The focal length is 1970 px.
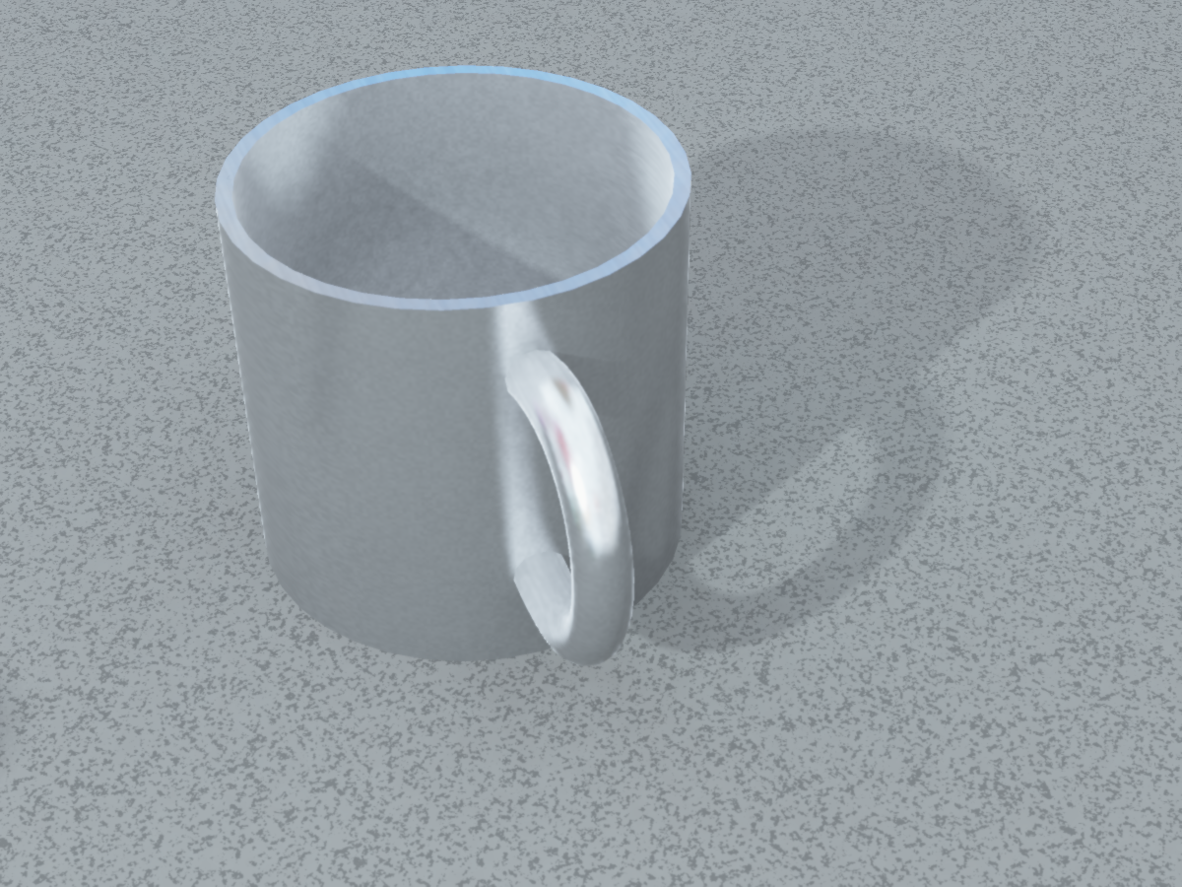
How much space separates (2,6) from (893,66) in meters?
0.261

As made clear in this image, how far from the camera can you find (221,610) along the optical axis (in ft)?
1.228

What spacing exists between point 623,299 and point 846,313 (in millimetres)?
134

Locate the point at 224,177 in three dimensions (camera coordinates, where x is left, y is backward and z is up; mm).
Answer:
(65, -348, 47)

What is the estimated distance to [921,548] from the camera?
1.268 ft

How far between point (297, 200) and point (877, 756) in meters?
0.150

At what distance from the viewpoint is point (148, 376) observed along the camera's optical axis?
0.434 metres

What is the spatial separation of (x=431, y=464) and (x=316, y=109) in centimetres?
7.9

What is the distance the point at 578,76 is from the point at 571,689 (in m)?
0.236

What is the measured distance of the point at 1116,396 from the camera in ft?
1.394

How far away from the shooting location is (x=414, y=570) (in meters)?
0.350

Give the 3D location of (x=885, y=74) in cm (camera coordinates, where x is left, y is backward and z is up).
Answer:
(-8.1, -54.2, 10.2)

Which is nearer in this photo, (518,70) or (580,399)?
(580,399)

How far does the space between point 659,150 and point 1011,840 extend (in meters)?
0.136

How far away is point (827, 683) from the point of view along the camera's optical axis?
0.358 metres

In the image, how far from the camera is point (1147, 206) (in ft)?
1.595

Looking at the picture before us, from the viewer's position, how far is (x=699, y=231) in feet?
1.572

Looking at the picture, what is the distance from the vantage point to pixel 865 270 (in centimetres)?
46.5

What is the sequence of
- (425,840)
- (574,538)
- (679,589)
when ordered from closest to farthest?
1. (574,538)
2. (425,840)
3. (679,589)

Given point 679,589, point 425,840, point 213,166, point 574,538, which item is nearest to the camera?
point 574,538

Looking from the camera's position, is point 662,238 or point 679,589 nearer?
point 662,238

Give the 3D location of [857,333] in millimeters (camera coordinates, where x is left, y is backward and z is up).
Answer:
(-60, -444, 25)

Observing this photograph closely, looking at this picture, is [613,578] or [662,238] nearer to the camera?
[613,578]
